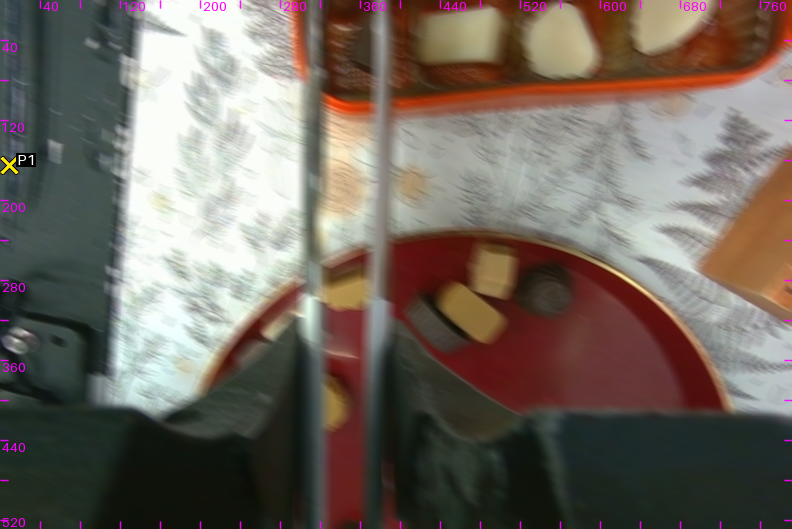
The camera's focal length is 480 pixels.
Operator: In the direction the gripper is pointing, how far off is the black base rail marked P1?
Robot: 12.5cm
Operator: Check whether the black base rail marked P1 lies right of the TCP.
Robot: No
